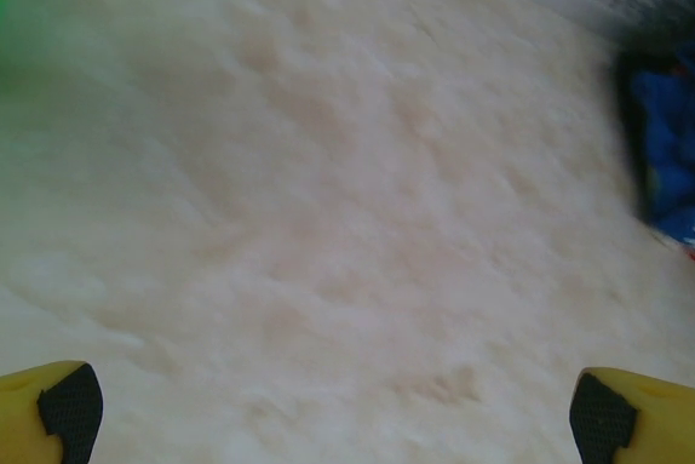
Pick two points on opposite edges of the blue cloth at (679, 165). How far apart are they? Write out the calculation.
Actual span ≈ 20.3 cm
Edge pixels: (679, 49), (679, 240)
Span in pixels = 240 - 49 = 191 px
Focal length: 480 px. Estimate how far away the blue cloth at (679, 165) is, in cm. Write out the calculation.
Distance = focal length · actual span / span in pixels = 480 · 20.3 / 191 = 51.0 cm
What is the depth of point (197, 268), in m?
0.276
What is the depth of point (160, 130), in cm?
29.2
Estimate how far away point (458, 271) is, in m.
0.367
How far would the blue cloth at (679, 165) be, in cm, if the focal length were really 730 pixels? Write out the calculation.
Distance = focal length · actual span / span in pixels = 730 · 20.3 / 191 = 77.6 cm
